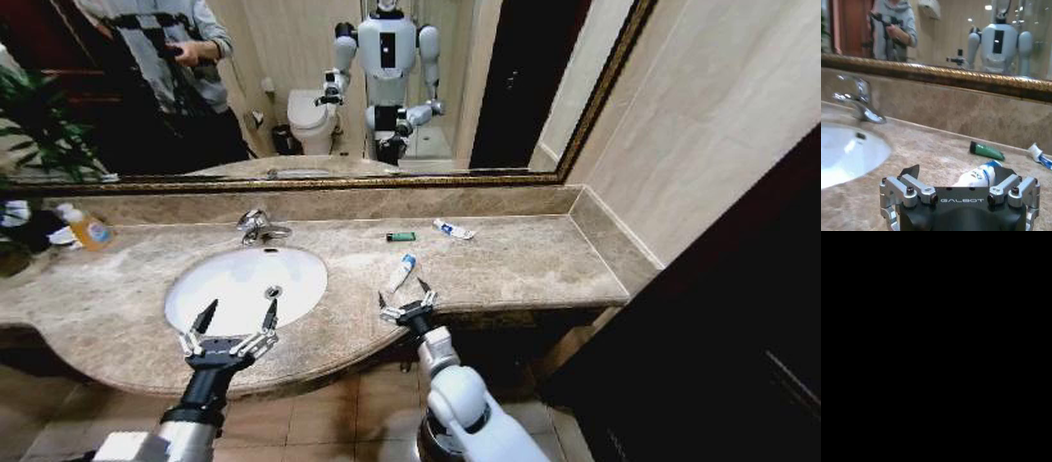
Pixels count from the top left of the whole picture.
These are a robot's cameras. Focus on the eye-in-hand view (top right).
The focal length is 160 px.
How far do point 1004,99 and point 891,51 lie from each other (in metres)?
1.379

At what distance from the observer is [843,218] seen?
237 mm

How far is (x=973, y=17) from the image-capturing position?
8.807ft

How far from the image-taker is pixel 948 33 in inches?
112.93

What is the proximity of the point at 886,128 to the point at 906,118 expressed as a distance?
10.1cm

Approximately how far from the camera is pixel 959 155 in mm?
437

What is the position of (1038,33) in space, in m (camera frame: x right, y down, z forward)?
(1.422, -0.856, 2.077)

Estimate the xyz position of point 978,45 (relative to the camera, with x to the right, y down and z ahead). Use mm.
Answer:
(365, -454, 1332)

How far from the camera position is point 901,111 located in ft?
2.162

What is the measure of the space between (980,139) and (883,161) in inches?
12.75

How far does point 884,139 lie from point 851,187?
0.219 meters

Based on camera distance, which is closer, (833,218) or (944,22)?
(833,218)

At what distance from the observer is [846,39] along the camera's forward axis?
2.252 meters

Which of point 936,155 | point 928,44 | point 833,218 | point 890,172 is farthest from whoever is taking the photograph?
point 928,44

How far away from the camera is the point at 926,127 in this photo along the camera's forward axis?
2.030 ft

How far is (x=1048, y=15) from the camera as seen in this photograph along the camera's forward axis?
1.925 m

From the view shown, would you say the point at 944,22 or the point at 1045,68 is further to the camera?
the point at 944,22
